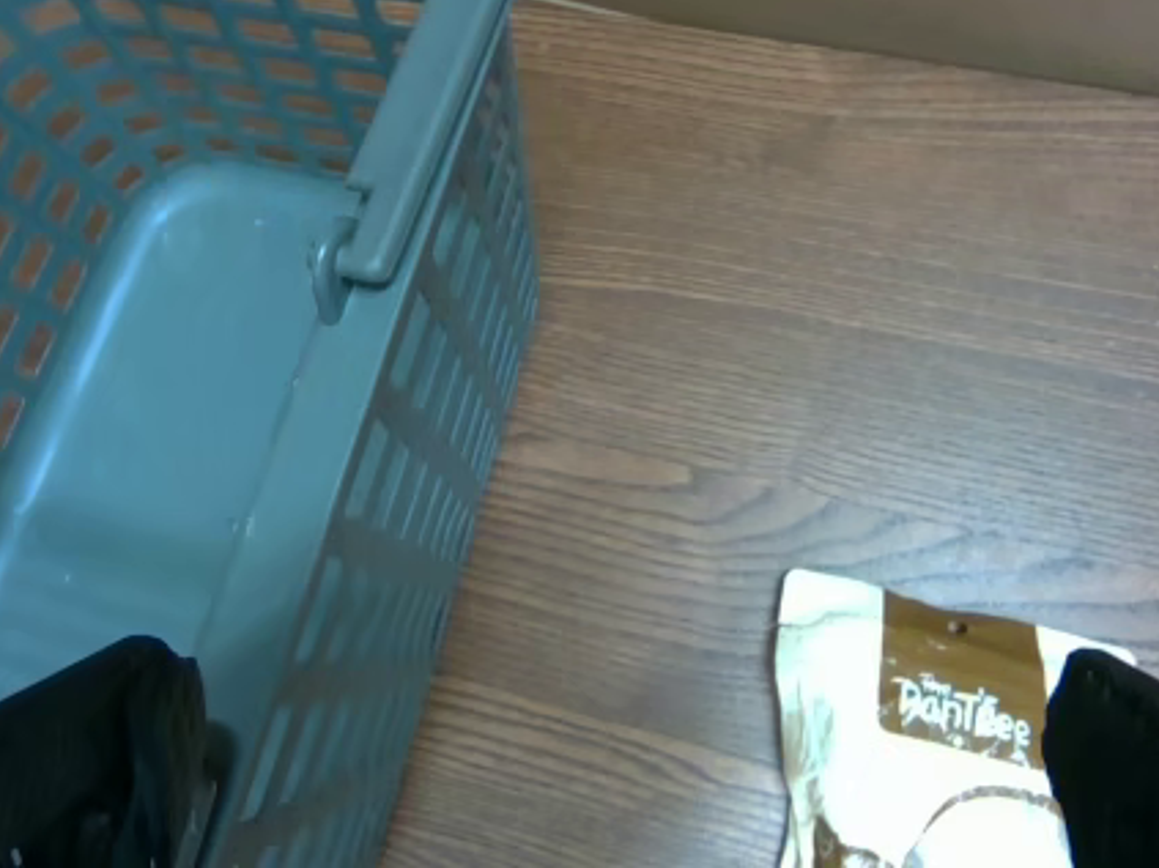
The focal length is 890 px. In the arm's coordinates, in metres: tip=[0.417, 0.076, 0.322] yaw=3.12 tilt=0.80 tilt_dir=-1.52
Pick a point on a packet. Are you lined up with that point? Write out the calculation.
Packet: pixel (913, 680)
Where the gripper would land, going straight down: (658, 693)
Offset right in the picture ≈ 0.106 m
Offset up in the picture ≈ 0.004 m
Picture right, in the arm's axes = (cos(yaw), sin(yaw)) = (cos(3.12), sin(3.12)) = (-1.000, 0.022)
Picture up, in the arm's axes = (-sin(yaw), cos(yaw)) = (-0.022, -1.000)
Move = offset right × picture right + offset up × picture up = 0.106 × (-1.000, 0.022) + 0.004 × (-0.022, -1.000) = (-0.106, -0.002) m
New position = tip + move = (0.417, 0.076) + (-0.106, -0.002) = (0.311, 0.074) m
Length of the move = √((-0.106)² + (-0.002)²) = 0.106 m
Lined up (within 0.02 m)? 0.106 ≥ 0.02, so no
